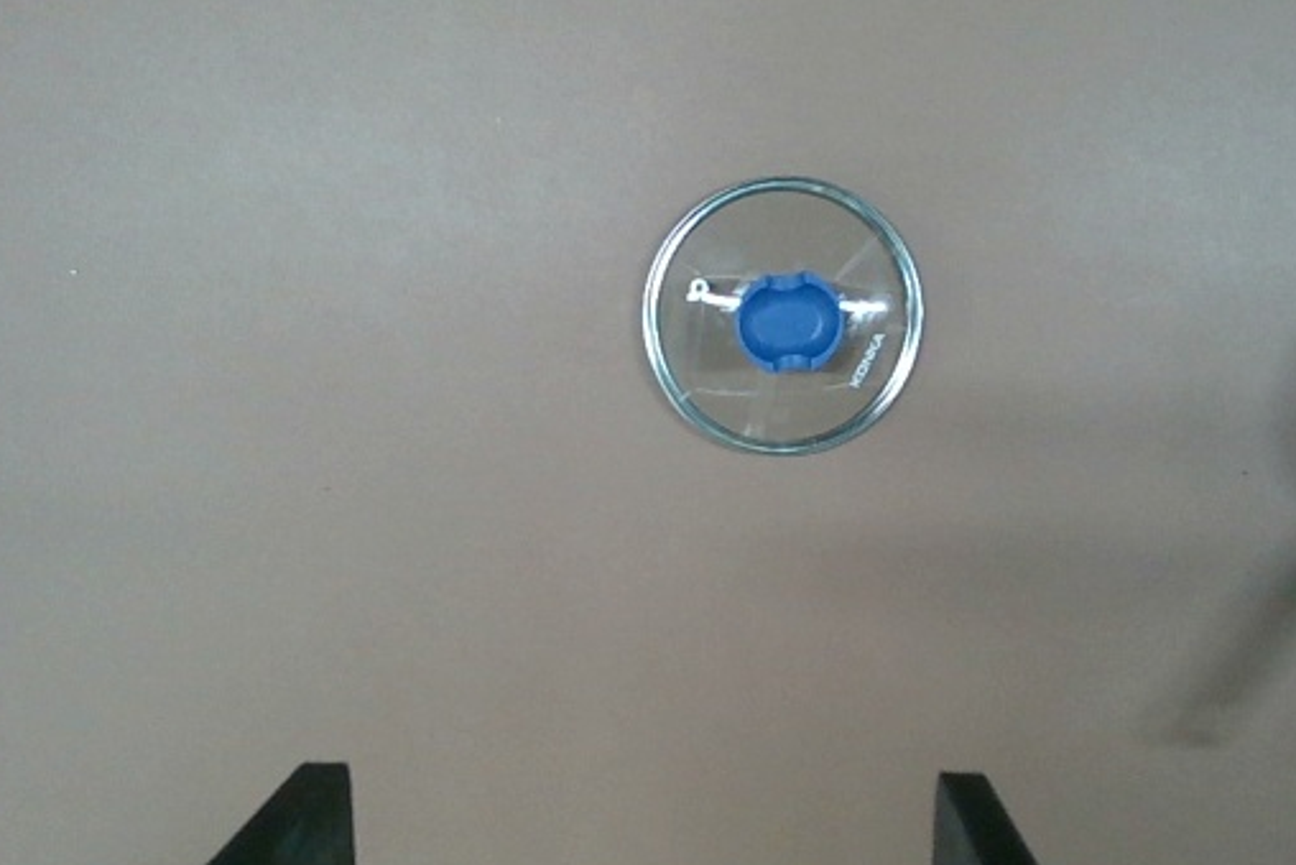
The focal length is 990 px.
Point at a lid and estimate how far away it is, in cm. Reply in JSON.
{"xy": [781, 302], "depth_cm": 56.3}
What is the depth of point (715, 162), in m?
0.604
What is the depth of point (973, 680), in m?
0.664
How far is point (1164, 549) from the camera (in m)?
0.647
